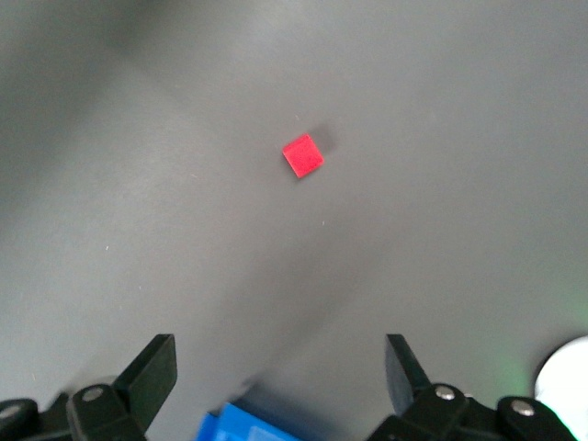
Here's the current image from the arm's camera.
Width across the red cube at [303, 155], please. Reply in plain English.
That'd be about 1.5 in.

